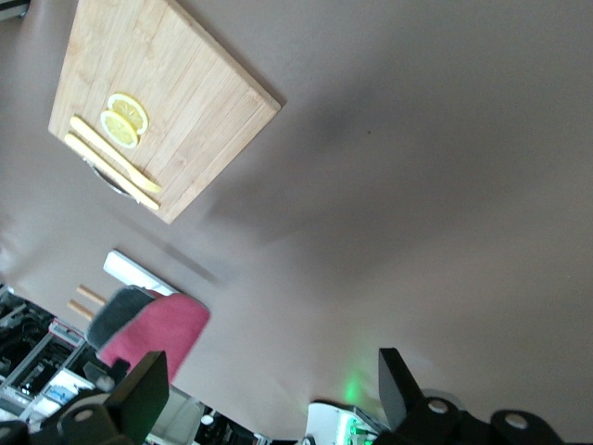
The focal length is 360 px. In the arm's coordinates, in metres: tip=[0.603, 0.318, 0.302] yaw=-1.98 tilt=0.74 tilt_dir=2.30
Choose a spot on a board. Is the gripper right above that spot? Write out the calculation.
Board: pixel (168, 103)
Where the gripper would land: (387, 89)
Gap right in the image ≈ -0.258 m
Gap up in the image ≈ -0.045 m
Image right, in the arm's axes = (cos(yaw), sin(yaw)) = (cos(-1.98), sin(-1.98)) = (-0.398, -0.917)
Image up, in the arm's axes = (-sin(yaw), cos(yaw)) = (0.917, -0.398)
Move = gap right * image right + gap up * image up = -0.258 * (-0.398, -0.917) + (-0.045) * (0.917, -0.398) = (0.061, 0.254) m
New position = tip + move = (0.603, 0.318) + (0.061, 0.254) = (0.664, 0.572) m
Length of the move = sqrt(0.061^2 + 0.254^2) = 0.261 m
Lined up (within 0.02 m)? 0.261 >= 0.02, so no
